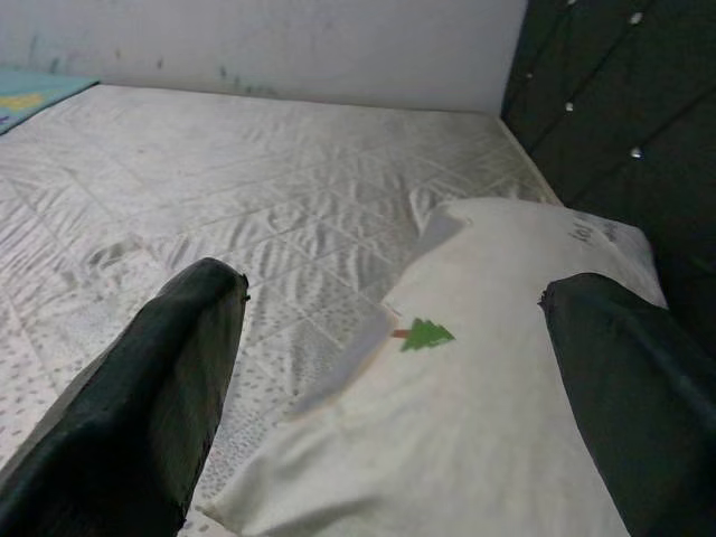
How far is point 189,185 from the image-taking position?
90.0 cm

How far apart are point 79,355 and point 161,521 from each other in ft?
1.89

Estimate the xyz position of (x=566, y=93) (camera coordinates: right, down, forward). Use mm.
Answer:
(434, -360, 963)

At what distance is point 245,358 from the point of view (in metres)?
0.56

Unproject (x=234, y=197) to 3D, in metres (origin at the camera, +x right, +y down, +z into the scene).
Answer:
(-0.240, -0.128, 0.875)

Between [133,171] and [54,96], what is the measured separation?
1.680 feet

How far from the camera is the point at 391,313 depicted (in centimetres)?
46.8

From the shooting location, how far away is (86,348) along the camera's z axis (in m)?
0.56

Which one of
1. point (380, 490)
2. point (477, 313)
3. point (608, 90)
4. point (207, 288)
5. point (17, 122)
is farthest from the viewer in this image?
point (17, 122)

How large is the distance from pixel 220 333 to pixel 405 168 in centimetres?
98.8

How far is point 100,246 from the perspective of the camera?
720mm

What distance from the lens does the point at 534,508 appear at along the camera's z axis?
12.14 inches

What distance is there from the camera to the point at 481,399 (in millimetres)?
360

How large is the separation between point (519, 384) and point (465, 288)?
120 millimetres

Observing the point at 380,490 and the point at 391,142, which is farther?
the point at 391,142

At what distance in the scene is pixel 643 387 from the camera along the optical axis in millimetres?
71

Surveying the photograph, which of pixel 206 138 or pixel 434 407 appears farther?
pixel 206 138

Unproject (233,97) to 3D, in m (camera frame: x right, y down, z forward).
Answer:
(-0.368, -0.482, 1.324)

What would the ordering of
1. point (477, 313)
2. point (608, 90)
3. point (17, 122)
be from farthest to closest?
point (17, 122)
point (608, 90)
point (477, 313)

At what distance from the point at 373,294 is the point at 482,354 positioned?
1.009 ft

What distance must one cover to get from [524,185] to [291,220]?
0.53m

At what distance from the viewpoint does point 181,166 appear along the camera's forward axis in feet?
3.14

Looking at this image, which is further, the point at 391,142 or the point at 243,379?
the point at 391,142
